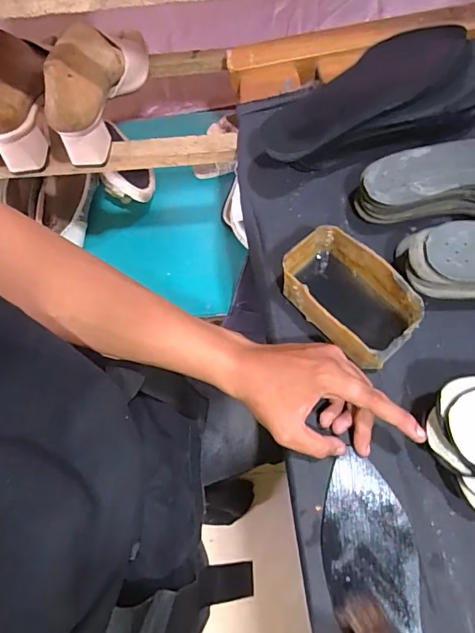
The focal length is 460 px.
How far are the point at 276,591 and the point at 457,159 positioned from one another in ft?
3.322

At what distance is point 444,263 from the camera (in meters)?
0.413

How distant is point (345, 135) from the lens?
457mm

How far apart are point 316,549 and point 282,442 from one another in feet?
0.308

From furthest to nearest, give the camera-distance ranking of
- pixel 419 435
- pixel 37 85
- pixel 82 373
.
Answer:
pixel 37 85 > pixel 419 435 > pixel 82 373

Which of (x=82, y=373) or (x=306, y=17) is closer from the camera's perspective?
(x=82, y=373)

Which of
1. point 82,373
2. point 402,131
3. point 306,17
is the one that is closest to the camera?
point 82,373

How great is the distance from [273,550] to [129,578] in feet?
2.836

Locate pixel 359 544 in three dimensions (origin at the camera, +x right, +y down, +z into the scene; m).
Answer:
(0.102, 0.189, 0.396)

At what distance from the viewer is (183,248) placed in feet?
2.636

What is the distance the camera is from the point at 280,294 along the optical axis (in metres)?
0.478

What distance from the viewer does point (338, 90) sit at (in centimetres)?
47.7

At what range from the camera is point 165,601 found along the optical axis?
362 mm

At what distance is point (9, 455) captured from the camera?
0.262 meters

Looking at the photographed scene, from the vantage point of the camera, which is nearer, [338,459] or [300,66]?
[338,459]

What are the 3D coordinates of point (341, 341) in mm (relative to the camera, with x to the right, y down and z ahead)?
(95, 22, 417)

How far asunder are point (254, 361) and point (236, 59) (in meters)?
0.423

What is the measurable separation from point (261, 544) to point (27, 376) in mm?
1017

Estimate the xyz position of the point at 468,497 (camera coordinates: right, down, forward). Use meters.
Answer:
(0.184, 0.143, 0.371)

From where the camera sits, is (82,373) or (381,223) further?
(381,223)

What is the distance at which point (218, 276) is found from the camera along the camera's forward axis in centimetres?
76.8

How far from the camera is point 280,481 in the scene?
1207 mm

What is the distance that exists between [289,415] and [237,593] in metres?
0.277
